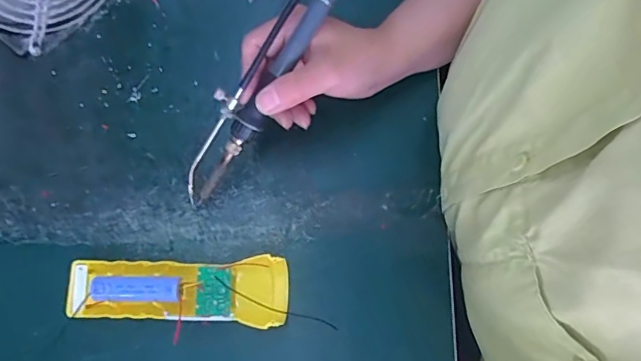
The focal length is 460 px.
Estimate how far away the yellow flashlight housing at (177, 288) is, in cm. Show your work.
Edges: (67, 292), (289, 292)
True span ≈ 16.6 cm
Span in the image = 289 - 67 = 222 px
Depth = focal length * true span / span in the image = 460 * 16.6 / 222 = 34.4 cm
